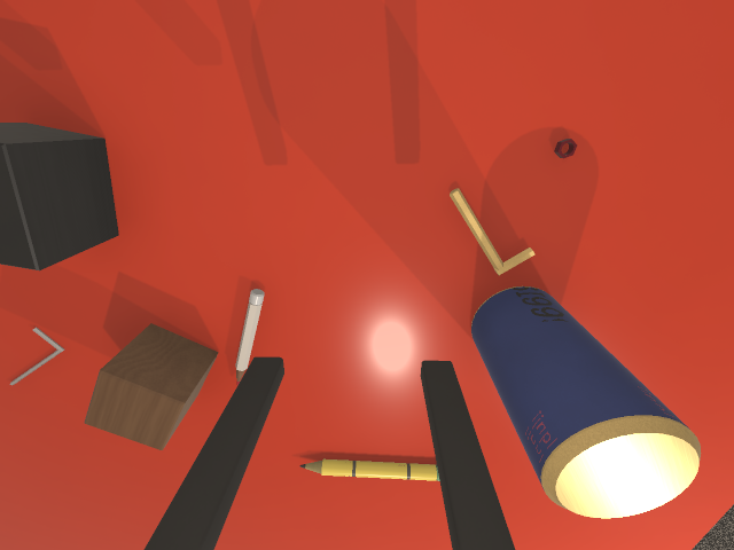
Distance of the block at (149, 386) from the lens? 21.2 centimetres
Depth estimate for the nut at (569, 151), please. 19.4 centimetres
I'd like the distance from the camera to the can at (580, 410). 13.9 centimetres
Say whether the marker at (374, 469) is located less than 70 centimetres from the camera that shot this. yep
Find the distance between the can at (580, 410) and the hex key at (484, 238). 11.3 centimetres
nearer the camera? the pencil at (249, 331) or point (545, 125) point (545, 125)
